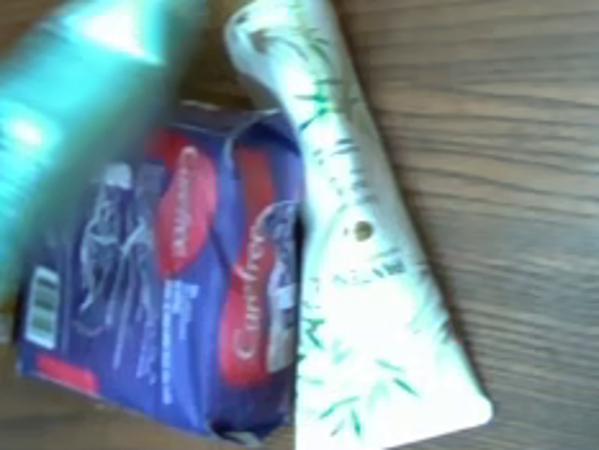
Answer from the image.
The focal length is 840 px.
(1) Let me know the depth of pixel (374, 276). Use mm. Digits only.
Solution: 316
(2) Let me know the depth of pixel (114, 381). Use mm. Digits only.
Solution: 349
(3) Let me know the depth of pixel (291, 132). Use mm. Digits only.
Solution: 337
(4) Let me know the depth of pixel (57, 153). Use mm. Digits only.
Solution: 259
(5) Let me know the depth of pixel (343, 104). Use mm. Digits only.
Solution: 327
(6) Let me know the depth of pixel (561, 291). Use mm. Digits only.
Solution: 323
